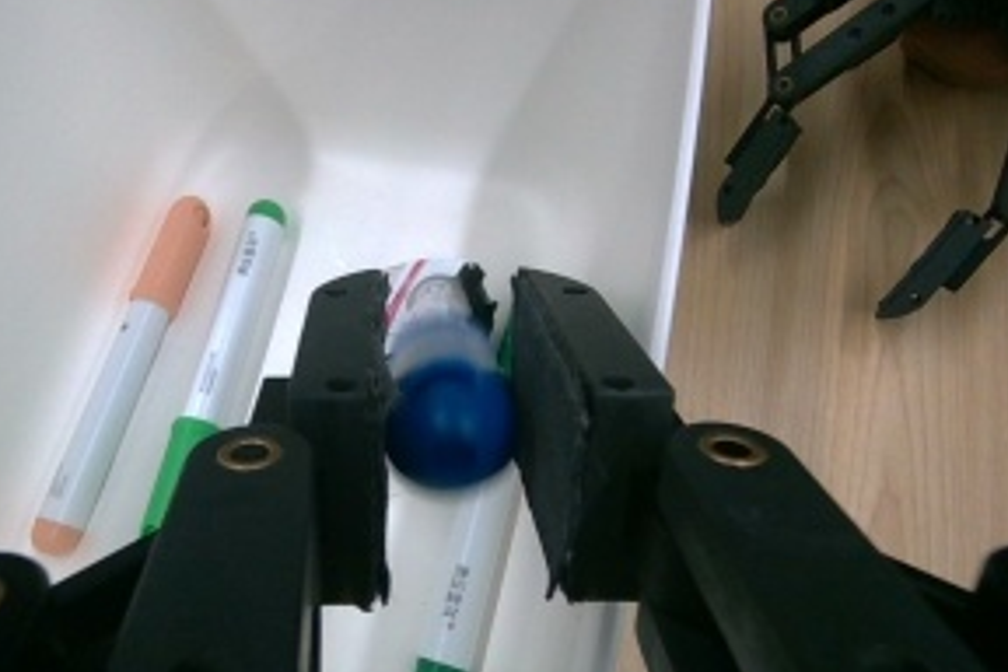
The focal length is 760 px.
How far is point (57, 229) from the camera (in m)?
0.249
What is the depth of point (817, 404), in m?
0.249
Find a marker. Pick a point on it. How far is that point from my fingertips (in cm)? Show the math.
Where the fingertips would meet: pixel (439, 330), depth ~ 10.8 cm
Marker: pixel (155, 299), depth ~ 26.7 cm
Ahead = object depth - fingertip depth = 26.7 - 10.8 = 15.9 cm
Right of the fingertips ~ -9.3 cm
Down from the fingertips ~ -1.8 cm
Distance = sqrt(ahead**2 + right**2 + down**2) = sqrt(15.9**2 + (-9.3)**2 + (-1.8)**2) = 18.5 cm
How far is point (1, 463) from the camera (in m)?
0.242
